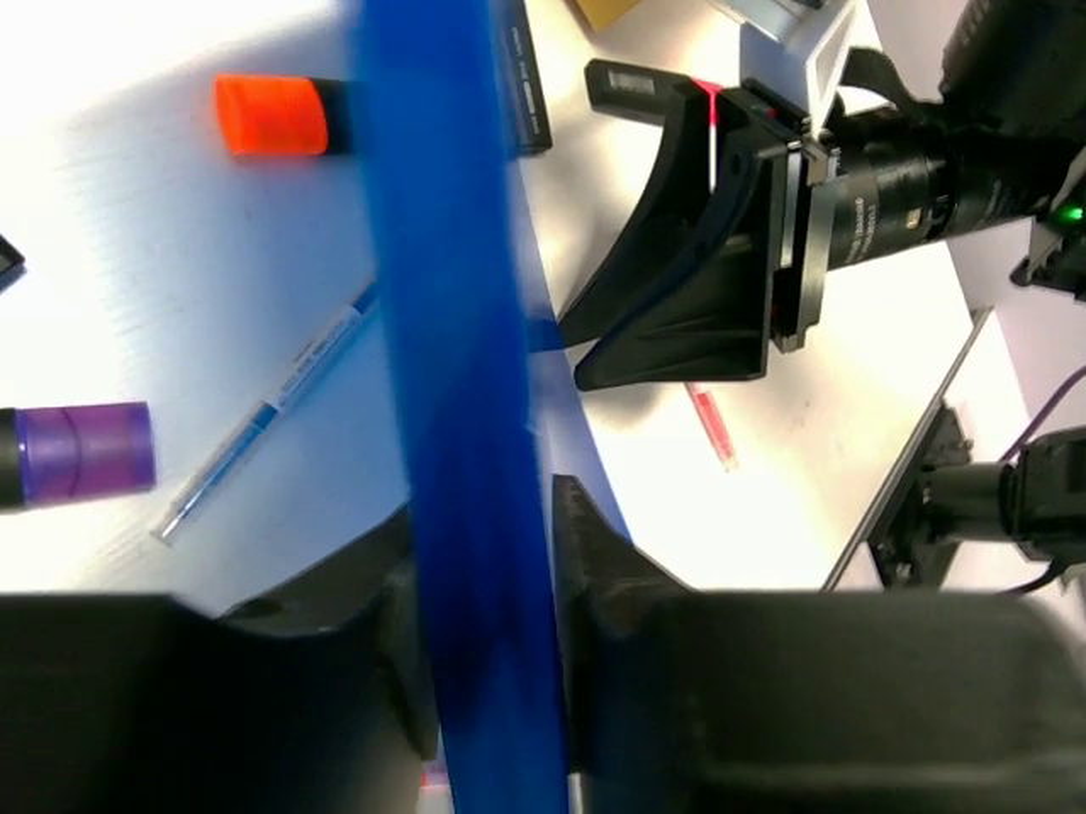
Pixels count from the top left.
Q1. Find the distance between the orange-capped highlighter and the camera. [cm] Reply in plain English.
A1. Roughly 22.6 cm from the viewpoint.

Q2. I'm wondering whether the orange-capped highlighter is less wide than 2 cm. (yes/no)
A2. No

